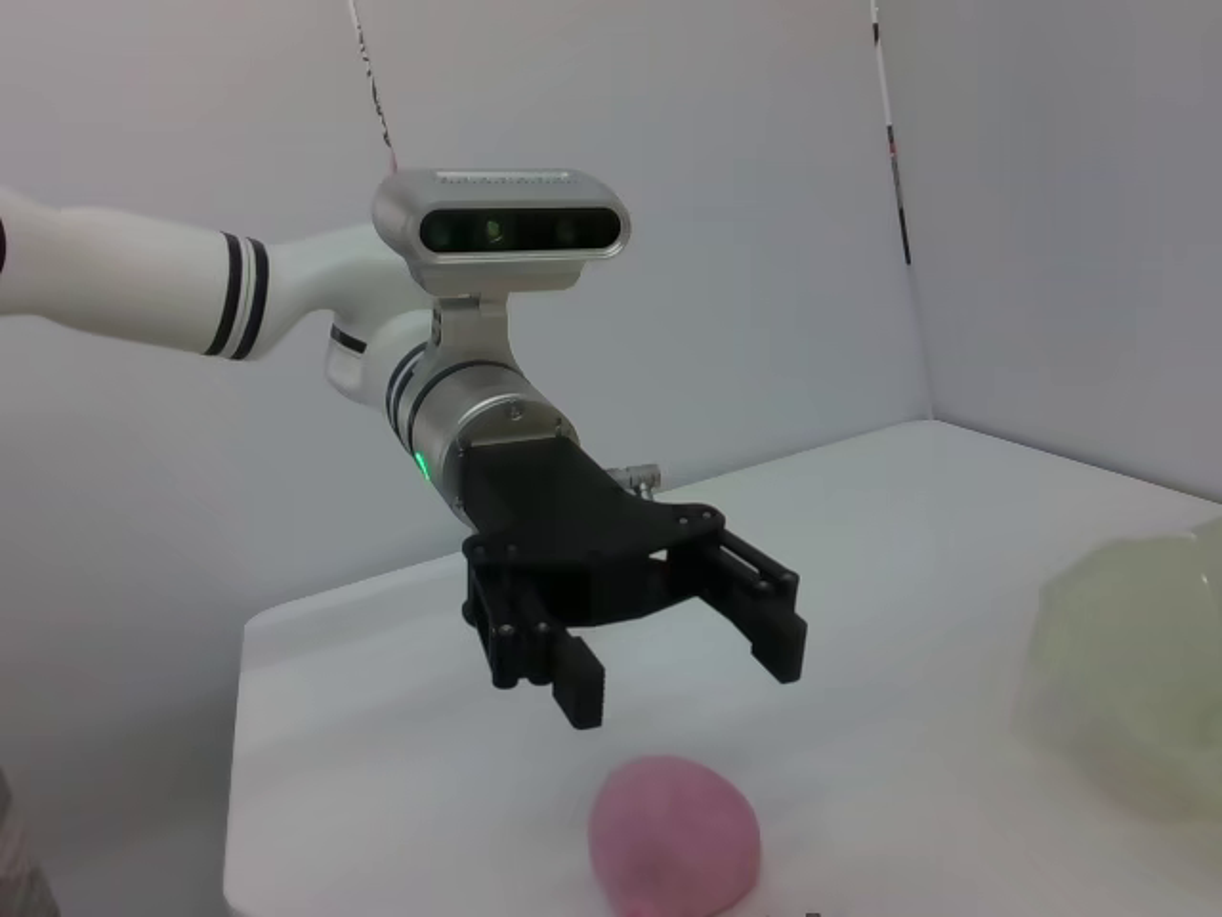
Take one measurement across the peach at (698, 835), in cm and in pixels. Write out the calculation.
Actual size ≈ 7.4 cm
Edge pixels: (589, 835), (758, 835)
Size in pixels = 758 − 589 = 169 px
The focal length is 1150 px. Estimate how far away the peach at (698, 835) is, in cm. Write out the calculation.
Distance from the camera = focal length × actual size / size in pixels = 1150 × 7.4 / 169 = 50.4 cm
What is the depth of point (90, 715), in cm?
90.0
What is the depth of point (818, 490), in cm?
90.3
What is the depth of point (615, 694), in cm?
63.3
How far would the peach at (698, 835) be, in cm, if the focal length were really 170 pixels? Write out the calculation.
Distance from the camera = focal length × actual size / size in pixels = 170 × 7.4 / 169 = 7.4 cm
